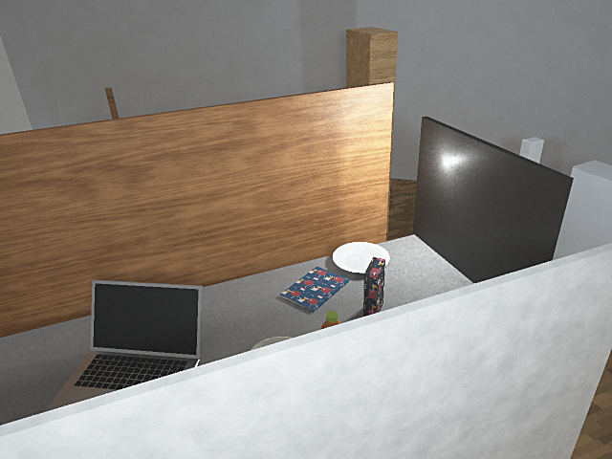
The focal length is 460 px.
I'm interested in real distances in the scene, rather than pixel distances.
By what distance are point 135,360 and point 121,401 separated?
0.653 meters

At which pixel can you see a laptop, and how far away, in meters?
(136, 338), 1.270 meters

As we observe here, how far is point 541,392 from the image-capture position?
1.059 meters

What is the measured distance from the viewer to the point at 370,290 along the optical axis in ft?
4.301

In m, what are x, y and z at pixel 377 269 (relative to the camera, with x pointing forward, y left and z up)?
(1.307, -0.202, -0.113)

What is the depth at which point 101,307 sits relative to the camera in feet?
4.215

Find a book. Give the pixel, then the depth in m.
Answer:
[315,289], 1.494 m

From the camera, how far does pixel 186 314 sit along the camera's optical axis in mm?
1247

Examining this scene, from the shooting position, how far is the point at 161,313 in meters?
1.258

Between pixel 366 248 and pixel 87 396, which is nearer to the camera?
pixel 87 396

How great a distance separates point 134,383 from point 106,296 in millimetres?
260

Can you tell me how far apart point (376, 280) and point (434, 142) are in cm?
55.2

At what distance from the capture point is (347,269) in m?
1.577

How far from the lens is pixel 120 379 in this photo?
3.912 ft

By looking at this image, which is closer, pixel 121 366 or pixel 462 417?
pixel 462 417

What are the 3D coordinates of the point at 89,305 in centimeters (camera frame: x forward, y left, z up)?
(169.0, 79.5, -27.9)

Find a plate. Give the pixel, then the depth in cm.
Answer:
[358, 255], 166.7 cm

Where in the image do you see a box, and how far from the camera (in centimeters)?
(374, 286), 129.9 centimeters

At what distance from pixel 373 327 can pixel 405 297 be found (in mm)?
727

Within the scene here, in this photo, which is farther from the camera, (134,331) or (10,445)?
(134,331)

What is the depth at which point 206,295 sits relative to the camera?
1.505 meters
